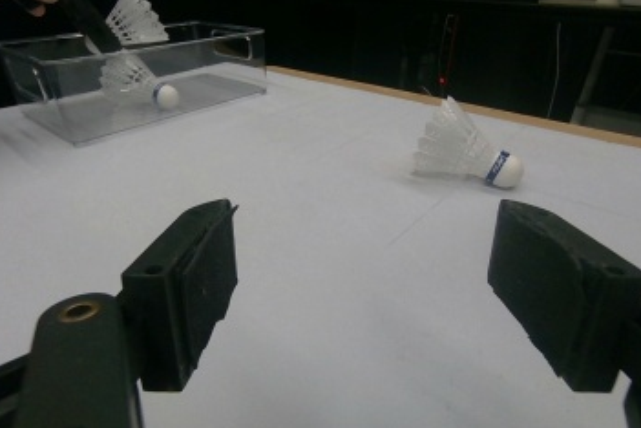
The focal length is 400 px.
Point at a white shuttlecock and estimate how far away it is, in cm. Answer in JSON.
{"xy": [132, 85], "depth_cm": 39.1}
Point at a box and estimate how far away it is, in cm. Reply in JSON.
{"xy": [207, 63], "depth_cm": 44.2}
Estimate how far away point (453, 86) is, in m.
1.81
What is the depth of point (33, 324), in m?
0.19
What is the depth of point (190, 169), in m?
0.34
